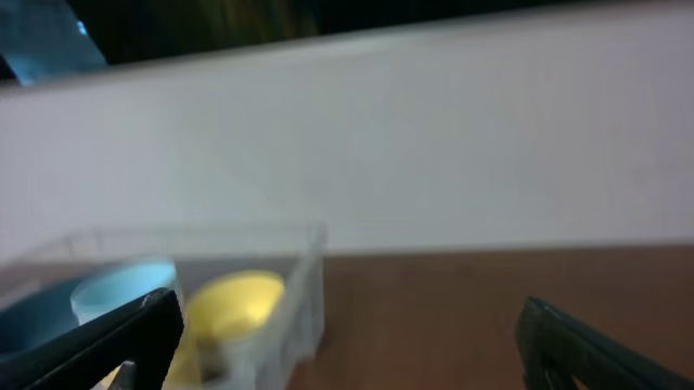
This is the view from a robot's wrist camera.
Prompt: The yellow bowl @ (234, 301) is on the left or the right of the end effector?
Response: The yellow bowl @ (234, 301)? left.

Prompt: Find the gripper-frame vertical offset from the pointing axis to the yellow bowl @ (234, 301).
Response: Shift 225mm down.

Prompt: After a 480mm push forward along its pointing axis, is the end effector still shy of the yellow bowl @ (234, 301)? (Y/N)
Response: N

